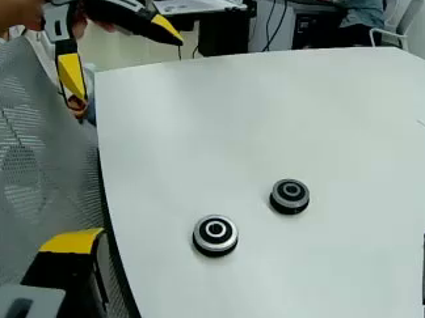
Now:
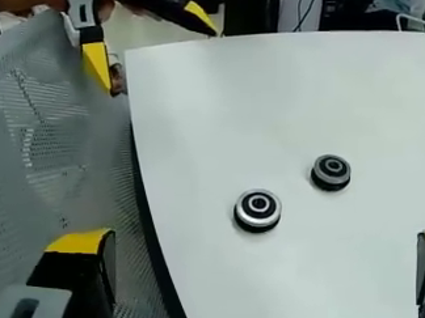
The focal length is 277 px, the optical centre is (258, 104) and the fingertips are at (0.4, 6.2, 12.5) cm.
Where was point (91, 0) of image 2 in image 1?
[65, 16]
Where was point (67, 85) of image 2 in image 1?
[42, 105]
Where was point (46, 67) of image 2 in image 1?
[23, 88]
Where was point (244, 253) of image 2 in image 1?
[204, 275]
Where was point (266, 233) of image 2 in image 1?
[224, 257]
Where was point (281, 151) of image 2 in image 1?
[241, 175]
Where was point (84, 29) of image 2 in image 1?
[59, 42]
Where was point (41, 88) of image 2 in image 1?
[18, 108]
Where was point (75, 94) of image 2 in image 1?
[49, 114]
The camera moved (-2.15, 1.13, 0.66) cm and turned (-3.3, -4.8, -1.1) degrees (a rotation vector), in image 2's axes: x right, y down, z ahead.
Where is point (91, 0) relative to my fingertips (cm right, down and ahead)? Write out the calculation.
In image 1: (65, 16)
Lens distortion: too large to triangulate
Depth by eye ≈ 23.3 cm
Right of the camera ≈ -17.2 cm
Down from the camera ≈ -10.7 cm
From the fingertips = (right, down, depth) - fingertips = (-17.2, -10.7, 23.3) - (0.4, 6.2, 12.5) = (-17.6, -16.9, 10.8) cm
Would the fingertips close on that exact spot? no
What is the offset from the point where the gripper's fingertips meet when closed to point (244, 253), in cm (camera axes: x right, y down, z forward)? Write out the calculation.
In image 1: (204, 275)
Lens distortion: too large to triangulate
Depth by eye ≈ 21.5 cm
Right of the camera ≈ -1.2 cm
Down from the camera ≈ 12.9 cm
From the fingertips = (right, down, depth) - fingertips = (-1.2, 12.9, 21.5) - (0.4, 6.2, 12.5) = (-1.6, 6.7, 9.0) cm
Would the fingertips close on that exact spot? no
